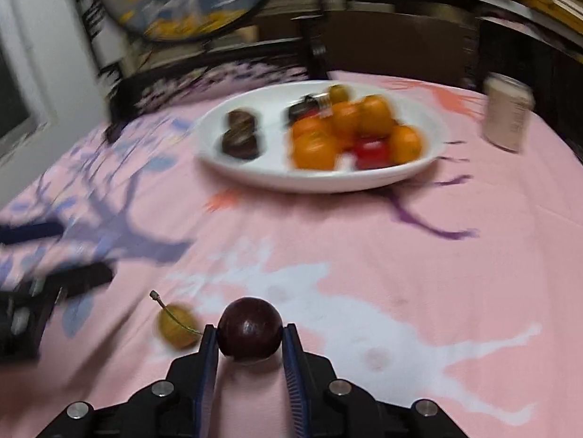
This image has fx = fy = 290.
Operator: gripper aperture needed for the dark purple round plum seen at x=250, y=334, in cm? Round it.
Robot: 3 cm
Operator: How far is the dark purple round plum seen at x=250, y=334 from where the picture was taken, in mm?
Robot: 113 mm
